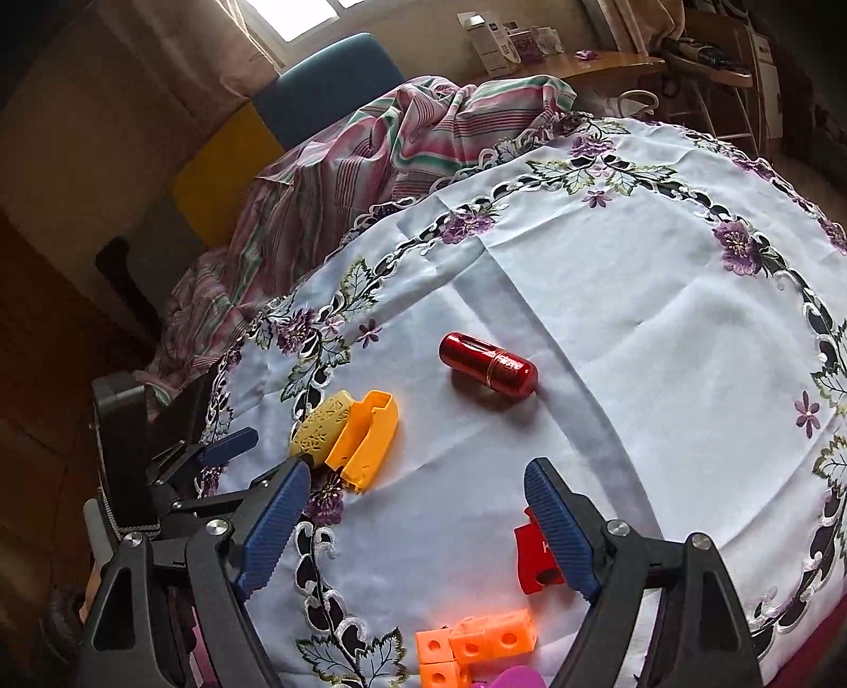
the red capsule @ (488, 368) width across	0.025 m
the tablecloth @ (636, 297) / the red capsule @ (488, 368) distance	0.122 m
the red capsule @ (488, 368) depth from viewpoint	0.197 m
